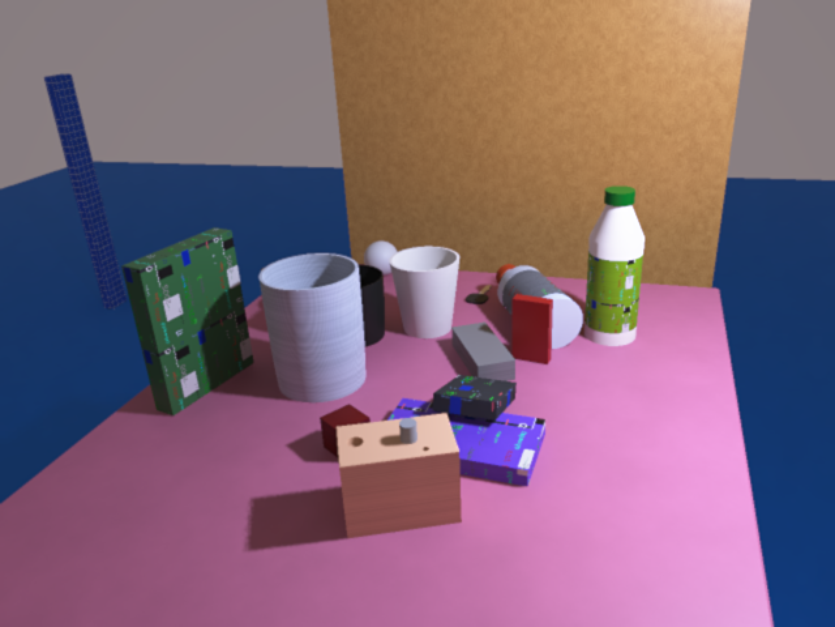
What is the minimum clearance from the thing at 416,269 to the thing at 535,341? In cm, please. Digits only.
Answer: 8
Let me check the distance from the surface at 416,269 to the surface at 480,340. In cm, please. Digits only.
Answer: 13
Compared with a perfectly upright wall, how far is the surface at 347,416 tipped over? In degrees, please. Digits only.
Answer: 90
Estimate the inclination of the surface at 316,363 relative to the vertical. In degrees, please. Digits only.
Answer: 2
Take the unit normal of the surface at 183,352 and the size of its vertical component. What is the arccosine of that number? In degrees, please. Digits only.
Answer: 90
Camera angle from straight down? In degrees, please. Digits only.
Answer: 65
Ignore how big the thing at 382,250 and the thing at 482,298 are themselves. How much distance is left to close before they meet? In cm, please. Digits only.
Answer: 12
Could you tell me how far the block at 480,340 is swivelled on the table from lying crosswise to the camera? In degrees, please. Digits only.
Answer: 76
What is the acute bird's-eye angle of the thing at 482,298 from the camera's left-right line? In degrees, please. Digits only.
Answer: 63
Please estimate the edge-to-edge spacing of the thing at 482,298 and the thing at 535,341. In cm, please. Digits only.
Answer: 13
